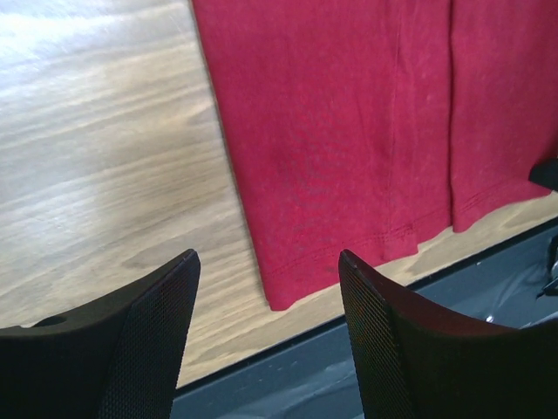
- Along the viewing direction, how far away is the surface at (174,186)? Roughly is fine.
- 193 mm
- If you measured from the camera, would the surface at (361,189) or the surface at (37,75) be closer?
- The surface at (37,75)
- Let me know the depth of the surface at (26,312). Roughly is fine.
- 190 mm
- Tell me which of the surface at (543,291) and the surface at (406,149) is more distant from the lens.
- The surface at (543,291)
